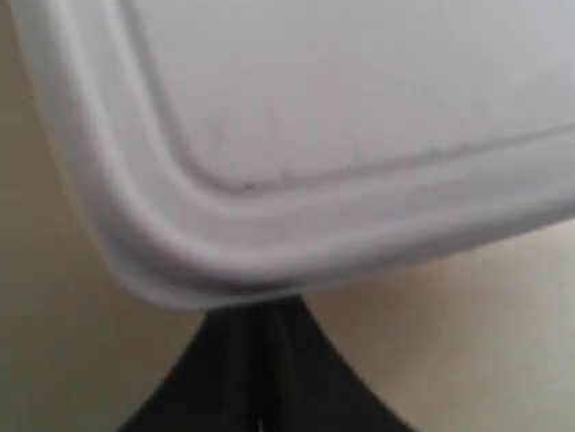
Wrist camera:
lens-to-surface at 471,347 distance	19.3 cm
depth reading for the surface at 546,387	20.2 cm
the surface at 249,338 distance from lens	9.7 cm
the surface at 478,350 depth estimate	19.4 cm
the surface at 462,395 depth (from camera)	18.9 cm
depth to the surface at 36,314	14.7 cm
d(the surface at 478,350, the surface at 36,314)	11.8 cm
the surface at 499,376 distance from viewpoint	19.5 cm
